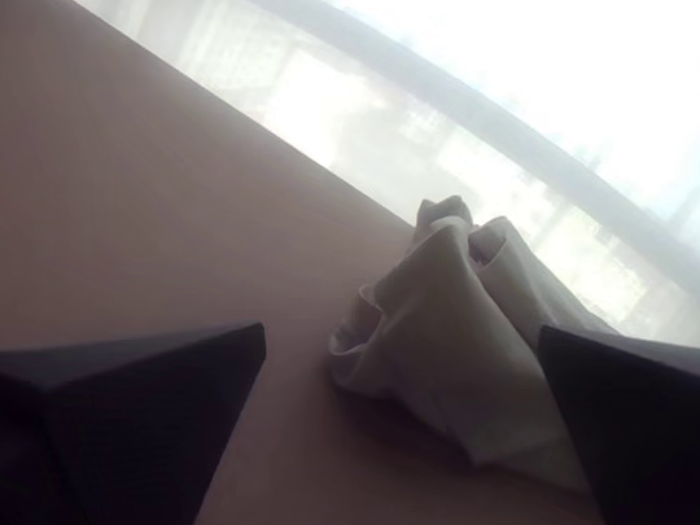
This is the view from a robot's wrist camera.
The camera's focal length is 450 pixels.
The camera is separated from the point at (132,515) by 6.1 centimeters.
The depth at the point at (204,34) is 73.1 centimeters.
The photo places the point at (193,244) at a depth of 31.7 centimeters.
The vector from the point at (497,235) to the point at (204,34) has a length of 70.2 centimeters.
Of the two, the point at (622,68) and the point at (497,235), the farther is the point at (622,68).
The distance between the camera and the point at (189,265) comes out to 29.7 centimeters.
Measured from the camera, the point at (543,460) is 27.1 centimeters away.
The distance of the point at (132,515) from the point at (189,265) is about 25.1 centimeters.
